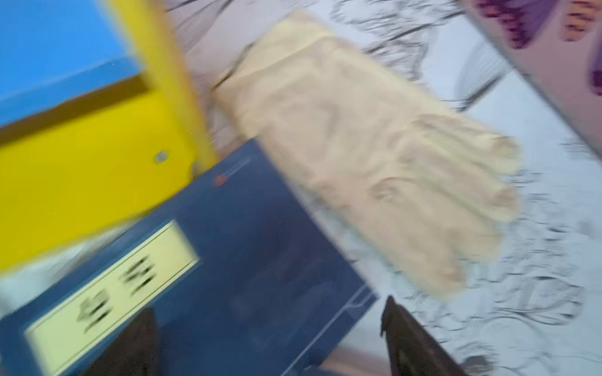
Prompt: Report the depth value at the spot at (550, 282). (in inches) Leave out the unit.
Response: 9.0

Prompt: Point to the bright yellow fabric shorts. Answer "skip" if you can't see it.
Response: skip

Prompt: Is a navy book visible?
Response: Yes

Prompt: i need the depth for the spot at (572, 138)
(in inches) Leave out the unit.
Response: 10.6

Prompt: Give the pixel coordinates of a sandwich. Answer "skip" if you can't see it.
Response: skip

